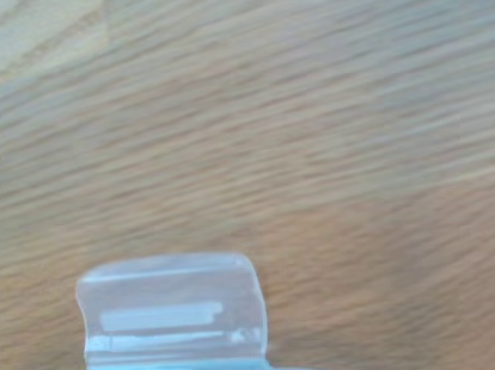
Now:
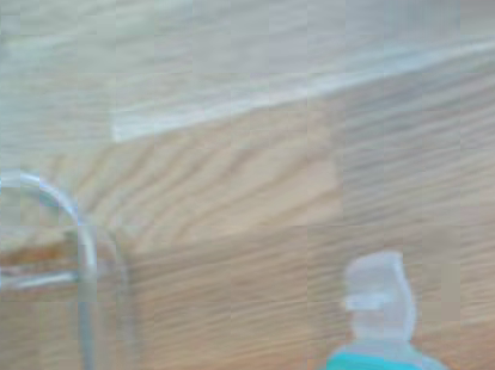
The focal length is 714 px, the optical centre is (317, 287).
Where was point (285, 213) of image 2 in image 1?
[24, 47]
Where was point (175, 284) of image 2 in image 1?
out of view
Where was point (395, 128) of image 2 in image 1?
out of view
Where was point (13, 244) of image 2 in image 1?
out of view
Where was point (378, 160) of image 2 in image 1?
out of view
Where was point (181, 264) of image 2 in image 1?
out of view
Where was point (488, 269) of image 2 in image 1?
[318, 114]
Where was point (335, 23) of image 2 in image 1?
out of view
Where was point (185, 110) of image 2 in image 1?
out of view
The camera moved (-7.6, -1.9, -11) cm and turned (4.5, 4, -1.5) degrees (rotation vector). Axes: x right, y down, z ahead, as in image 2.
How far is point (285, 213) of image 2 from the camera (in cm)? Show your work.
In image 1: (24, 47)
Lens distortion: small
With the camera's turn undone = (24, 47) rotated by (-4.5, -4, 1.5) degrees = (-22, 93)
Disparity in x = -22 - 285 = -307 px
Pixels from centre = -22 - 317 = -339 px
Depth = (focal length · move right - pixels from centre · move ahead) / disparity = (714 · (-7.6) - (-339) · (-11)) / (-307) = (-5426.4 - 3729) / (-307) = -9155.4 / (-307) = 29.8 cm
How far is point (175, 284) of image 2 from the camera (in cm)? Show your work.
In image 1: out of view, so can't triangulate
Depth by eye ≈ 31.3 cm
